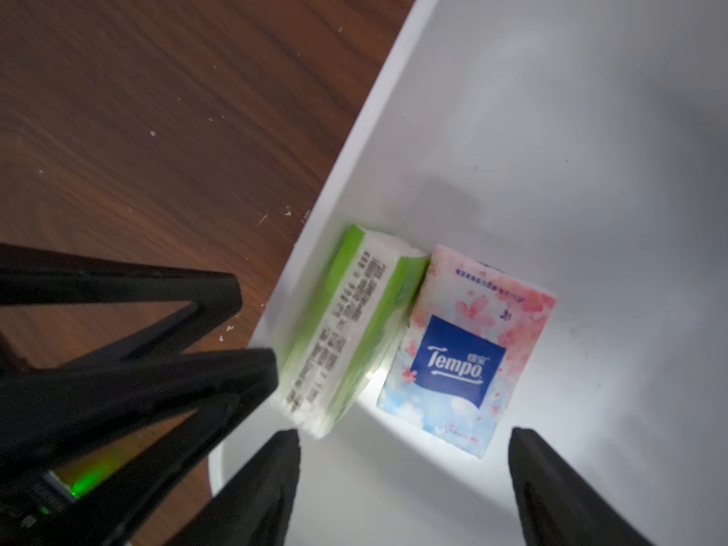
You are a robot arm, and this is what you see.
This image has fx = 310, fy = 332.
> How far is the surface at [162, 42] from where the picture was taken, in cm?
About 17.8 cm from the camera.
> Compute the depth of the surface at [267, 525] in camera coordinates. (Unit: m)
Somewhere near 0.081 m.
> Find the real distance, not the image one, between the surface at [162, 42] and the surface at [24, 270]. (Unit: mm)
Somewhere around 154 mm.
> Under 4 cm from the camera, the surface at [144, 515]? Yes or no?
no
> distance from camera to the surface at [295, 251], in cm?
Depth: 11.0 cm.
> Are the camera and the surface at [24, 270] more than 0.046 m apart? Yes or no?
yes
